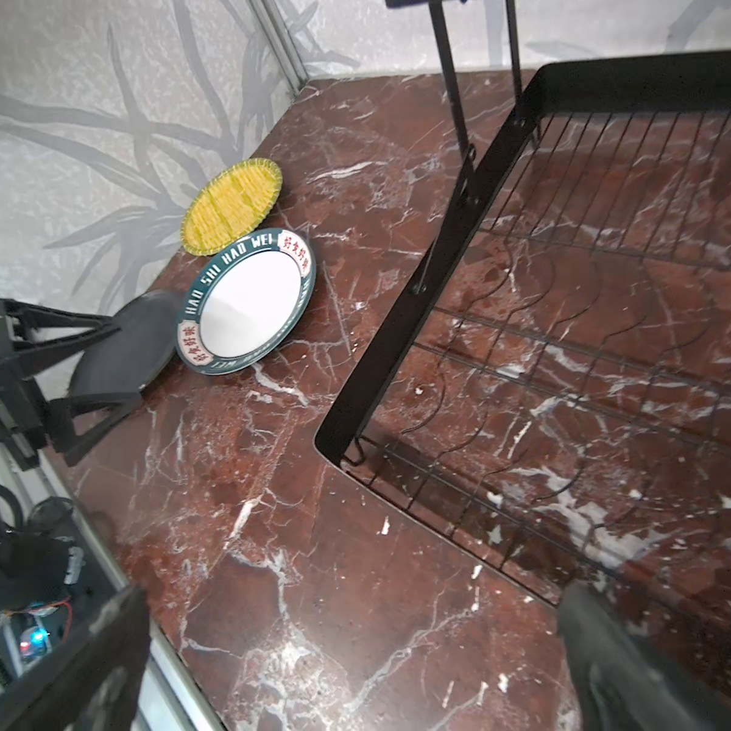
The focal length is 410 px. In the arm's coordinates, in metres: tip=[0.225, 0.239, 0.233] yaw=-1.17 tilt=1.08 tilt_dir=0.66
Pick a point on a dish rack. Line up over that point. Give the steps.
Dish rack: pixel (642, 394)
Going straight down, the gripper lands at: (503, 631)
Gap right in the picture ≈ 0.123 m
Gap up in the picture ≈ 0.138 m
Picture right, in the arm's axes = (cos(yaw), sin(yaw)) = (cos(-1.17), sin(-1.17)) = (0.390, -0.921)
Picture up, in the arm's axes = (-sin(yaw), cos(yaw)) = (0.921, 0.390)
Move = gap right * picture right + gap up * picture up = 0.123 * (0.390, -0.921) + 0.138 * (0.921, 0.390) = (0.175, -0.059) m
Target = tip + move = (0.225, 0.239) + (0.175, -0.059) = (0.400, 0.180) m
Length of the move = sqrt(0.175^2 + (-0.059)^2) = 0.185 m
Lined up already (within 0.02 m)? 0.185 >= 0.02, so no
